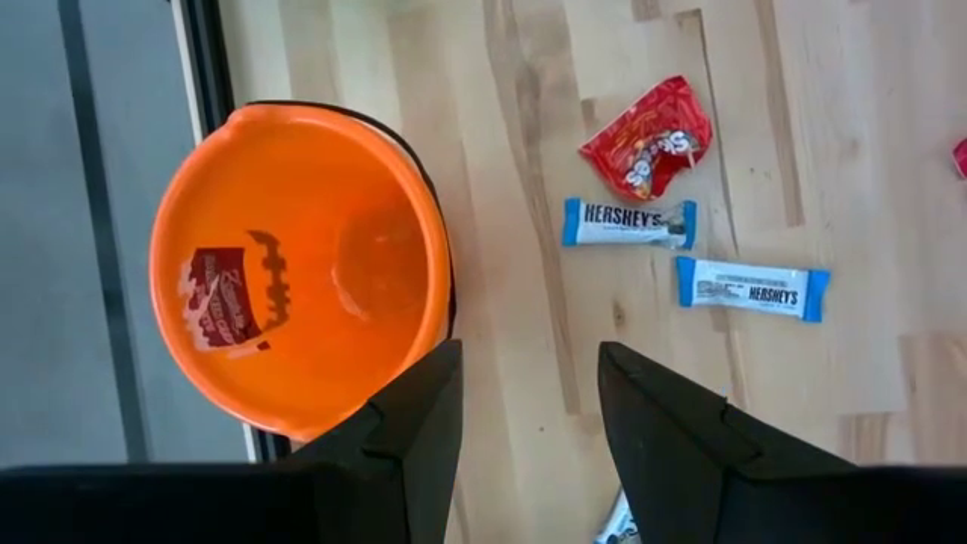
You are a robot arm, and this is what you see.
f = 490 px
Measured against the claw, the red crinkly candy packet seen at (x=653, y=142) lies right.
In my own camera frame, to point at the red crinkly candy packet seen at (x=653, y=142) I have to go up.
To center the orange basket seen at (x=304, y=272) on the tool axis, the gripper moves 14.5 centimetres left and 6.4 centimetres down.
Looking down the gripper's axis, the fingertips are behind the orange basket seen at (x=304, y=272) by 23.9 centimetres.
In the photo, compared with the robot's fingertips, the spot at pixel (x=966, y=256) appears higher.
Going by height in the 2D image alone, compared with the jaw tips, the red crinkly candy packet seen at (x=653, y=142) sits higher.
